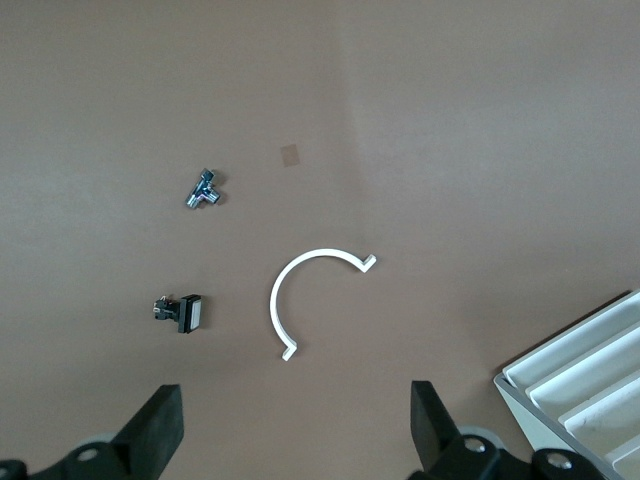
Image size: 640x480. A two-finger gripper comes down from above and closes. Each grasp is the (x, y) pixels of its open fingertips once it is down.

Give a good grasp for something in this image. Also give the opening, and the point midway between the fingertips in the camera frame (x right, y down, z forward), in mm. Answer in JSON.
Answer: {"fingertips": [[177, 334], [179, 288]], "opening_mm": 67, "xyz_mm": [-210, 98, 560]}

